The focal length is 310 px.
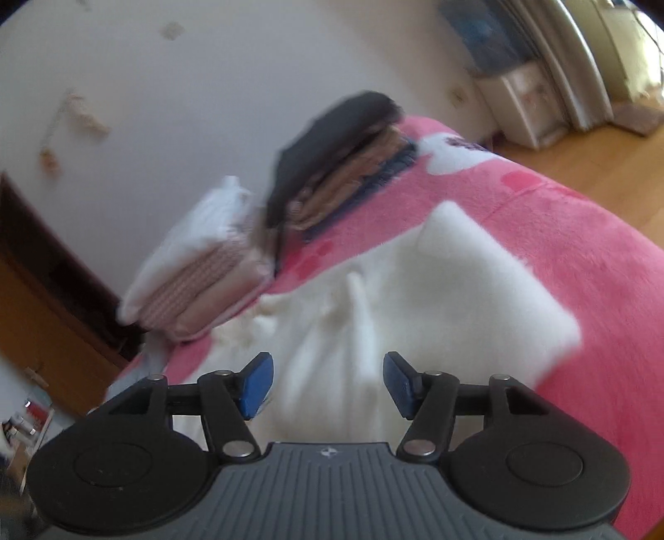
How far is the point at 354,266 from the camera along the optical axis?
1.004ft

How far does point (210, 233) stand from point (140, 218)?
1.291 meters

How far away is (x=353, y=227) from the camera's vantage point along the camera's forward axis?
425 millimetres

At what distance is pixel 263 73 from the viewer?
106.9 cm

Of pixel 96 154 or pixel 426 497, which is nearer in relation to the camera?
pixel 426 497

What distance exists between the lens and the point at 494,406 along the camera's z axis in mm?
69

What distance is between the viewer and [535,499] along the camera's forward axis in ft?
0.119

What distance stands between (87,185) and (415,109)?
5.634 feet

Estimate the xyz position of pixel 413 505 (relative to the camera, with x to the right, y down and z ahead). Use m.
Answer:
(0.014, 0.038, 0.042)

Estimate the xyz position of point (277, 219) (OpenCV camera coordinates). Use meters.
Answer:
(-0.082, -0.102, 0.477)

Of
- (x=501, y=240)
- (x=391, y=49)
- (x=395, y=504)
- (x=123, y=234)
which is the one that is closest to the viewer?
(x=395, y=504)

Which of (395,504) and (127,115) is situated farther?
(127,115)

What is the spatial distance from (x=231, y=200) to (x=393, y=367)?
1.587 feet

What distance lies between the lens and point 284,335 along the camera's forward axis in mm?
338

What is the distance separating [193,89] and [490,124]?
1387mm

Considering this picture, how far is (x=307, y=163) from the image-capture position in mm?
426

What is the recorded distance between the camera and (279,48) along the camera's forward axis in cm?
100.9

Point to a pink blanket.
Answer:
[602,266]
